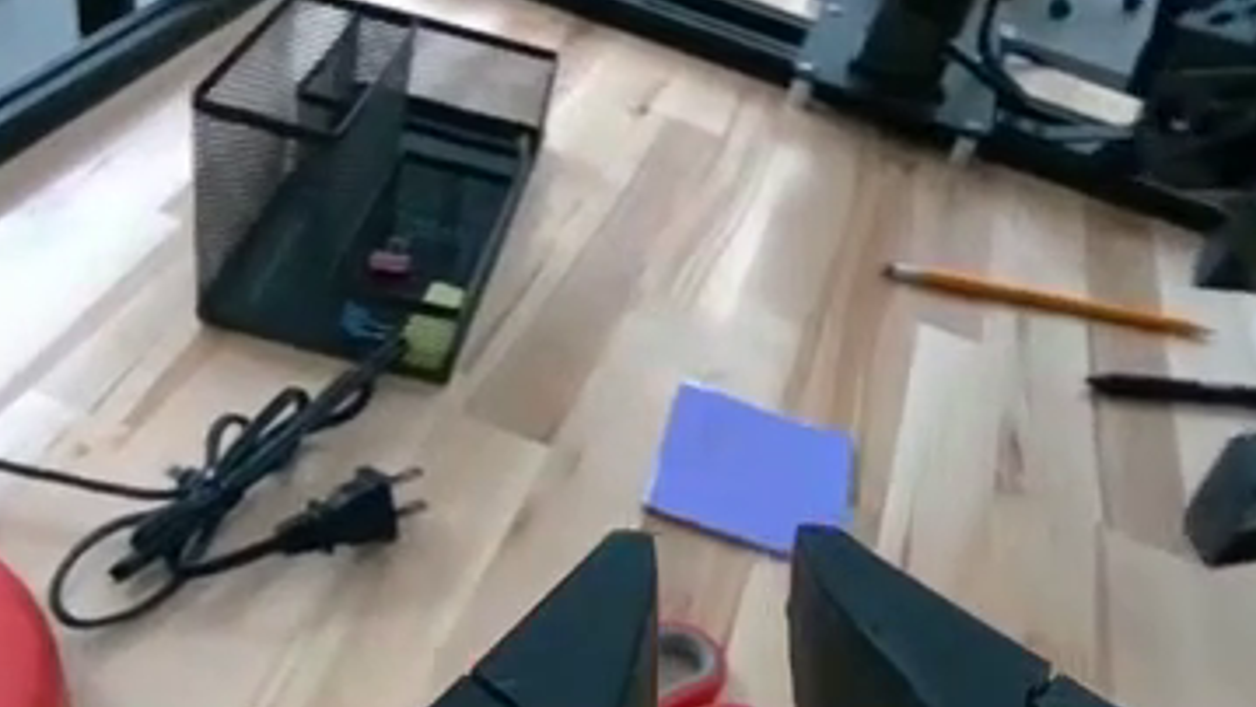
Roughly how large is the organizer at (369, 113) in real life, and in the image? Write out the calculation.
Actual size ~ 14.3 cm
Edges: (309, 349), (395, 13)
Apparent size = sqrt((395 - 309)**2 + (349 - 13)**2) = 347 px
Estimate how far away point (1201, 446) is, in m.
0.53
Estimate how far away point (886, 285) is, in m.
0.57
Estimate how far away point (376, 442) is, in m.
0.42
